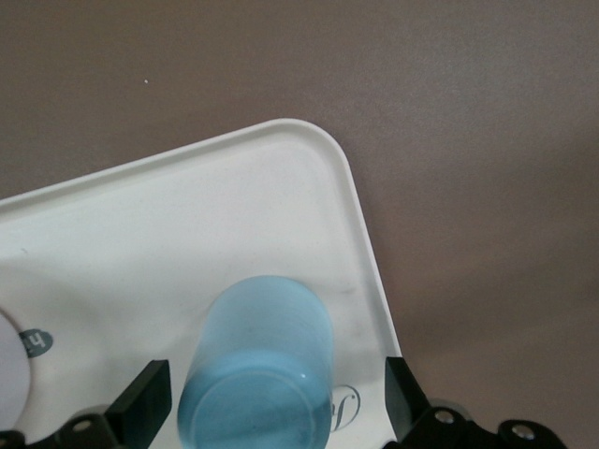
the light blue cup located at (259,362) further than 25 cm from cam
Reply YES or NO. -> NO
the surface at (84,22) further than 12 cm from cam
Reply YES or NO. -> YES
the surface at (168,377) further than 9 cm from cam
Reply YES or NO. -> YES
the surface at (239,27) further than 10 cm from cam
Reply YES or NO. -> YES
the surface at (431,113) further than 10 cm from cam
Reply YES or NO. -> YES
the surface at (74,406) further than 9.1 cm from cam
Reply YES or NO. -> YES
